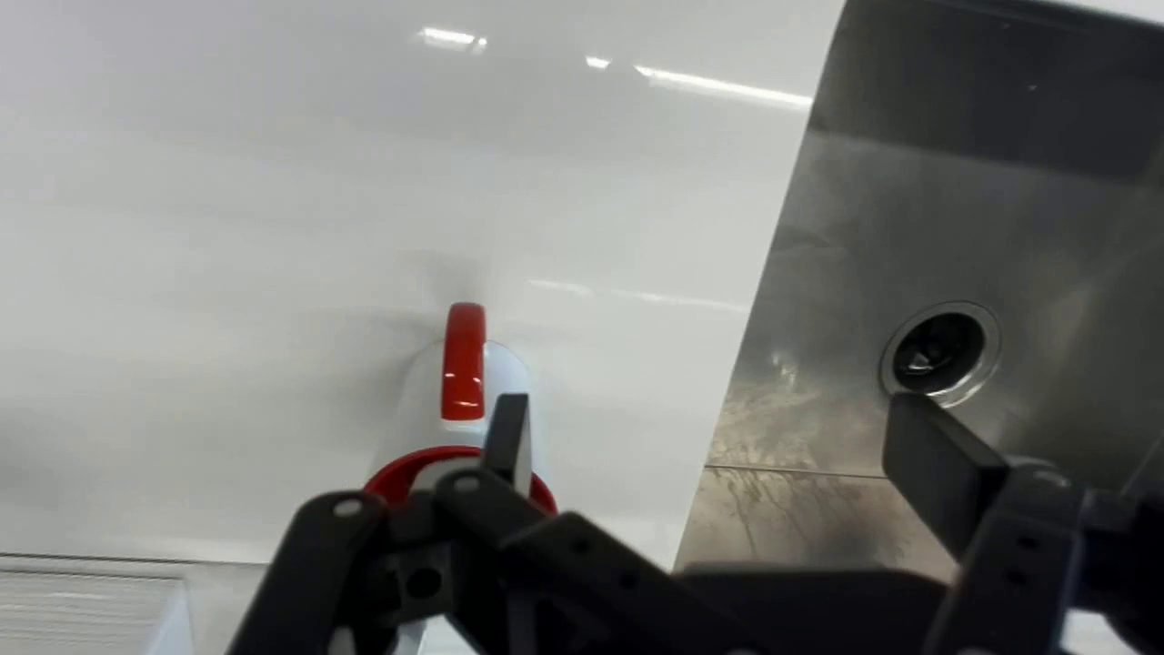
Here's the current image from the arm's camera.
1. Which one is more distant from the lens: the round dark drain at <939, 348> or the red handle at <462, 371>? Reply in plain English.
Checking the round dark drain at <939, 348> against the red handle at <462, 371>, the farther from the camera turns out to be the round dark drain.
